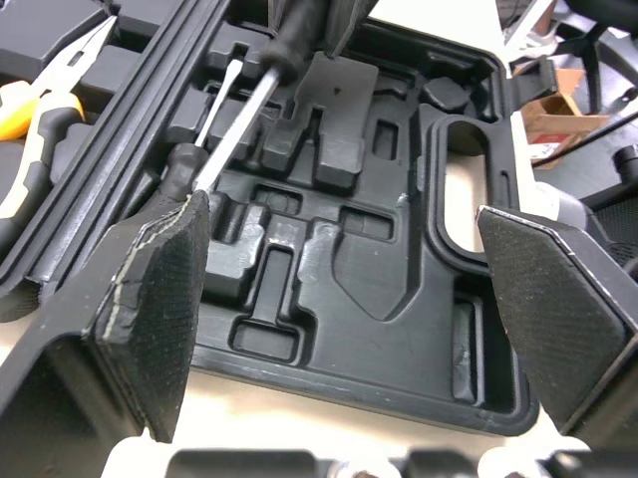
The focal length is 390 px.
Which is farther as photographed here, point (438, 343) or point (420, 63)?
point (420, 63)

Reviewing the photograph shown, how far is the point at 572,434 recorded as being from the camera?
0.068 meters

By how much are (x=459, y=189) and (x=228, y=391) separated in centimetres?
15.7

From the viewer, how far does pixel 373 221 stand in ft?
0.651

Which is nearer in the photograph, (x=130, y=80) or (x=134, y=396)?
(x=134, y=396)

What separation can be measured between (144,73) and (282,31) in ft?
0.248

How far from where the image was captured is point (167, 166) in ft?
0.611

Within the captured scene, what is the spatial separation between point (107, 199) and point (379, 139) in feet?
0.476

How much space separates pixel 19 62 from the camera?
19.4 cm

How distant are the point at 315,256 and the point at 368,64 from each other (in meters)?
0.155

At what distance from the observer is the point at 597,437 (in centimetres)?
6.2

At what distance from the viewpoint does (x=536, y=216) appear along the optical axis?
0.270 feet

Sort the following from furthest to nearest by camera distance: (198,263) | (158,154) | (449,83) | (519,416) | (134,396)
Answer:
(449,83), (158,154), (519,416), (198,263), (134,396)

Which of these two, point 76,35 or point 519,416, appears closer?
point 519,416

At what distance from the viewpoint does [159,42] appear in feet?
0.690

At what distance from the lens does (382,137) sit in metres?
0.228

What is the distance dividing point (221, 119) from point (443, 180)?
11.6 cm

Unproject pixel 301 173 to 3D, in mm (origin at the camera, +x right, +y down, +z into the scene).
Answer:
(-9, -33, 198)

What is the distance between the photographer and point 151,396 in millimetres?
62

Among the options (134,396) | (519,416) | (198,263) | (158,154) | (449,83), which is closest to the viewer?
(134,396)

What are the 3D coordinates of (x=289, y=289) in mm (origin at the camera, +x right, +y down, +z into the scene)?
(-12, 21, 163)

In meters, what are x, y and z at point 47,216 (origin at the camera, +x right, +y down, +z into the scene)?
(-0.105, -0.008, 0.150)

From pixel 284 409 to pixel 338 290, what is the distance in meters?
0.050
